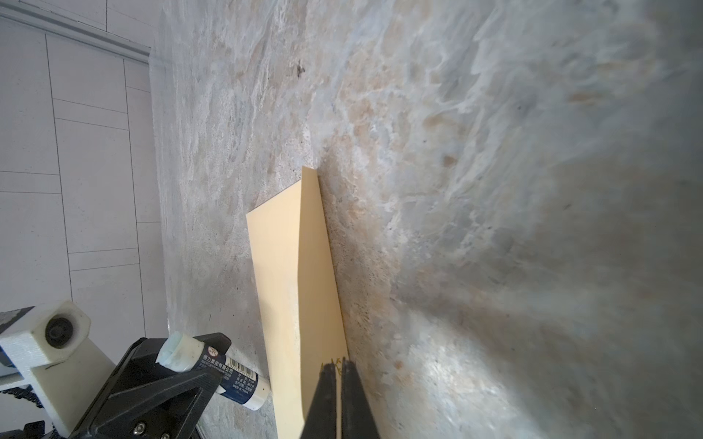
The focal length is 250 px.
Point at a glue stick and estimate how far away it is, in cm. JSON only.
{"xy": [184, 354], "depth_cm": 18.1}
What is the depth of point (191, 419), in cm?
18.9
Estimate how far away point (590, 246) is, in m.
0.073
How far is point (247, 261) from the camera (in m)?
0.250
